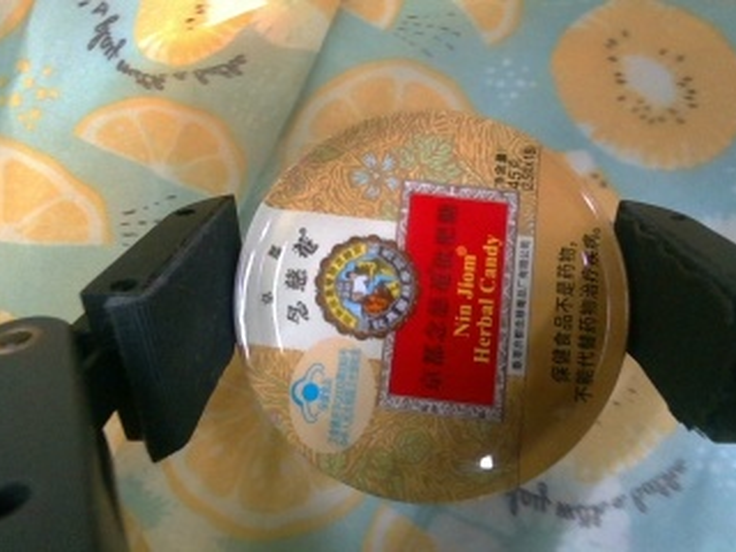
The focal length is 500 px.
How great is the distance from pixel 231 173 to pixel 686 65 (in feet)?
0.39

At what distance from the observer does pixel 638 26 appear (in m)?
0.13

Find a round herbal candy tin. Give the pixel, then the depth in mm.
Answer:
(428, 307), 79 mm

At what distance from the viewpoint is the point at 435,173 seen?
81 millimetres

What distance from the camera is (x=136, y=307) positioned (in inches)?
2.53

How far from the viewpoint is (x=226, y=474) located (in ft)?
0.35

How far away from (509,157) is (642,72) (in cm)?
7.1

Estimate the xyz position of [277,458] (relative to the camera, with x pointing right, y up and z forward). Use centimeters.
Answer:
(-1.9, -3.9, 10.8)

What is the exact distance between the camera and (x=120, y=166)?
0.416ft

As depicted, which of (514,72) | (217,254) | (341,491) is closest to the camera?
(217,254)

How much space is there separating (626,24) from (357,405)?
12.0 centimetres

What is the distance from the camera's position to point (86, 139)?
0.13 meters

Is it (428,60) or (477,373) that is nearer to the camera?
(477,373)

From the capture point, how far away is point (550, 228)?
0.258 feet

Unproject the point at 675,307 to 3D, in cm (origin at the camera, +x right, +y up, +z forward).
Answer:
(4.6, -0.5, 7.2)

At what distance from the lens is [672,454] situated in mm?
101

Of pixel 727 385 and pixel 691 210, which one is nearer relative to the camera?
pixel 727 385

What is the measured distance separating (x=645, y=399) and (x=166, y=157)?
0.412 ft
